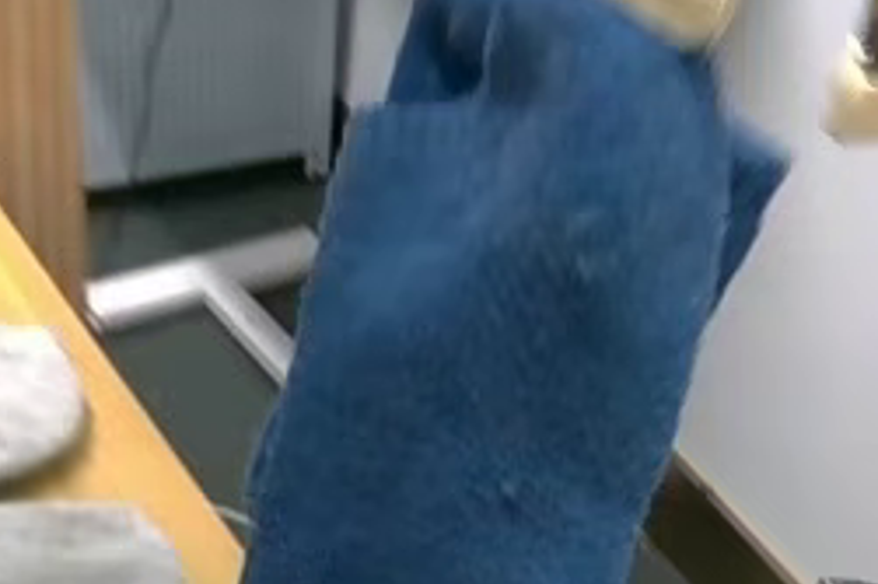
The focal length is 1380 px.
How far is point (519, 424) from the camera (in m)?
0.227
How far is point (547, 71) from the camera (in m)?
0.209
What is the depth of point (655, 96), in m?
0.206
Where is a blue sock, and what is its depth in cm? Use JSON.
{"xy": [550, 194], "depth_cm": 20.9}
